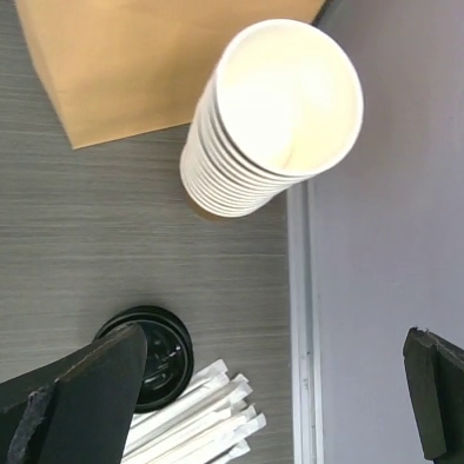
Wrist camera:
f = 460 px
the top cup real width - 0.09 m
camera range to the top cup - 0.28 m
